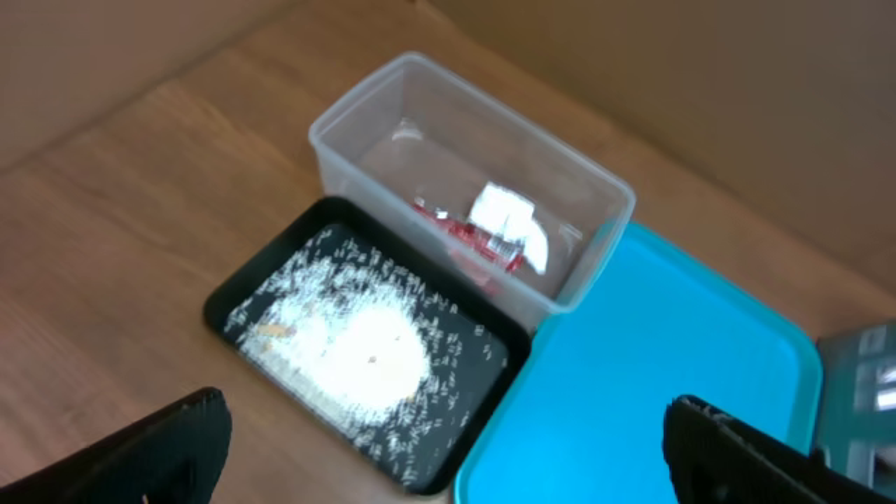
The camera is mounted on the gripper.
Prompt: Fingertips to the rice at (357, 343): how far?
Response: Approximately 380 mm.

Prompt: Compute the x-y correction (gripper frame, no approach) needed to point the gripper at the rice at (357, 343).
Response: 93 mm to the left / 211 mm down.

